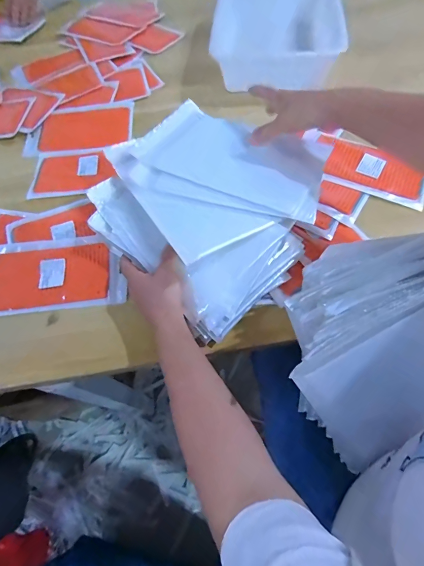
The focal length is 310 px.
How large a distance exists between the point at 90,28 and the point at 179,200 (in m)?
0.749

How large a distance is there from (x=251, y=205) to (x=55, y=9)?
3.198 ft

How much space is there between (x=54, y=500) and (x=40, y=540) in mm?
95

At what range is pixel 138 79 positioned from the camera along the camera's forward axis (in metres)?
0.725

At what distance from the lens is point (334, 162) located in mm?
564

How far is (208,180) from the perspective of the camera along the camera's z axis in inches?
17.13

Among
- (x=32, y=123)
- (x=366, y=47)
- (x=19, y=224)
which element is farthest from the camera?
(x=366, y=47)

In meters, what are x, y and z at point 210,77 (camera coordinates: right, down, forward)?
(-0.004, -0.462, 0.694)

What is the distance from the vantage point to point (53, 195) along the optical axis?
592 mm

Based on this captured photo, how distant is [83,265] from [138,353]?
17.7 centimetres

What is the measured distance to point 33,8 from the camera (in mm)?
877

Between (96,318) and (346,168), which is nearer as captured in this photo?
(96,318)

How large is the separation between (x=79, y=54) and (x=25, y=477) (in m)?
1.223

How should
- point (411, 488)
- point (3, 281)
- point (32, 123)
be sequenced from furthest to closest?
point (32, 123)
point (3, 281)
point (411, 488)

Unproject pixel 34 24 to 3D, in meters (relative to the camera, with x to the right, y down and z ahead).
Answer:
(-0.512, -0.748, 0.883)

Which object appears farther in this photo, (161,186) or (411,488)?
(161,186)

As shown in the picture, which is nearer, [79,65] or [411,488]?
[411,488]

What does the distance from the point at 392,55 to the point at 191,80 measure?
0.543 meters

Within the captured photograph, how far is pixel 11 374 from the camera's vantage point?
0.430 meters

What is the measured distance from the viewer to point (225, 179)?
1.439 feet

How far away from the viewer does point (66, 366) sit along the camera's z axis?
17.33 inches

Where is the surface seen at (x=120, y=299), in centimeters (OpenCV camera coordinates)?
(-14.1, 2.6, 48.1)

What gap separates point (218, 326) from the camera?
1.359ft
